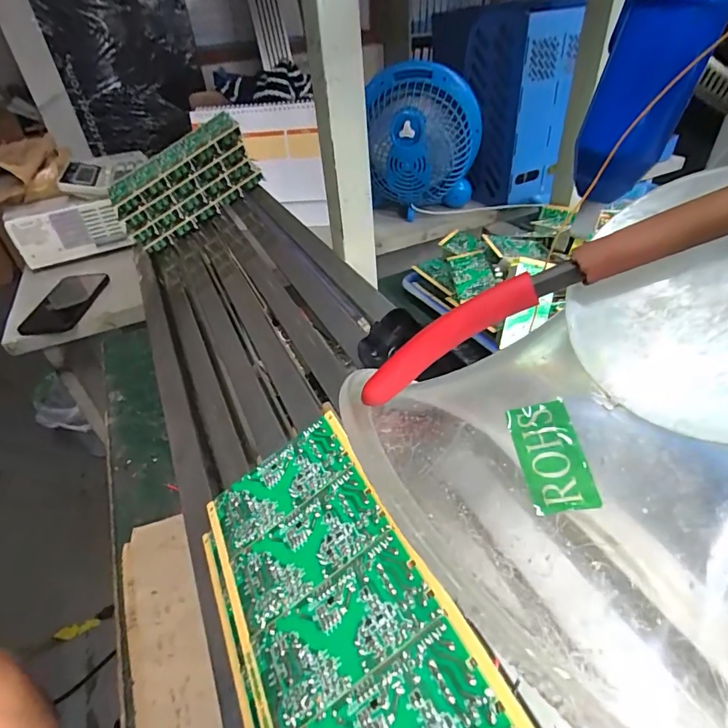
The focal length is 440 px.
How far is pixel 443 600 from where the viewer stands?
0.604 feet

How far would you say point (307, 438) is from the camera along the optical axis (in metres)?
0.269

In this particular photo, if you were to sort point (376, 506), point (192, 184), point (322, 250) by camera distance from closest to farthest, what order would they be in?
point (376, 506)
point (322, 250)
point (192, 184)

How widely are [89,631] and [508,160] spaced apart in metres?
1.366

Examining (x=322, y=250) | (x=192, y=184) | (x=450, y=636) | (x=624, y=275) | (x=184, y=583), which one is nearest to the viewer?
(x=624, y=275)

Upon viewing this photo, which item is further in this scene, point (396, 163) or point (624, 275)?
point (396, 163)

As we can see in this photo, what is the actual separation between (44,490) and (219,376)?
5.944 feet

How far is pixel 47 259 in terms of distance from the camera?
786 millimetres

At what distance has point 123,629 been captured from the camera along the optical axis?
30.7 centimetres

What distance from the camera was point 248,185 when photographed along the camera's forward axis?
0.709 meters

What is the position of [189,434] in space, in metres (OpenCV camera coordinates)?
(-0.151, 0.061, 0.384)

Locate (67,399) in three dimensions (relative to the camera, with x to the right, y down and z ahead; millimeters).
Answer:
(-931, 111, 1389)

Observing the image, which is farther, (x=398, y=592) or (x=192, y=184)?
(x=192, y=184)

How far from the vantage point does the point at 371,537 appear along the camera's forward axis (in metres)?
0.214

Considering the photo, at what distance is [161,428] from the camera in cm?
46.1

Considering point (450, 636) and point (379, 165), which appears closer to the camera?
point (450, 636)

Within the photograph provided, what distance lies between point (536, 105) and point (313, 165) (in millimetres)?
418

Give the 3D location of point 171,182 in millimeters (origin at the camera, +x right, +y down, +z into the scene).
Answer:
(-286, -270, 661)

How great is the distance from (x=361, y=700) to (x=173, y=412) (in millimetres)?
308

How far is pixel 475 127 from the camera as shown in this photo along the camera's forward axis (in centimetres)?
78.8

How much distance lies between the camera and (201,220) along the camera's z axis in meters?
0.713

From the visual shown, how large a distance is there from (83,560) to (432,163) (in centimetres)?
183.3

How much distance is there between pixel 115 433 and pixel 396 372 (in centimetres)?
42.5
